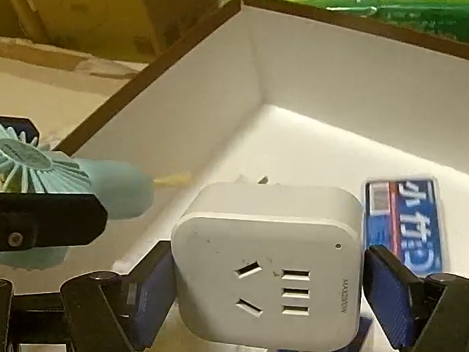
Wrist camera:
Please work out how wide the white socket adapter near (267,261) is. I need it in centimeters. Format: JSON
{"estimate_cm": 4.9}
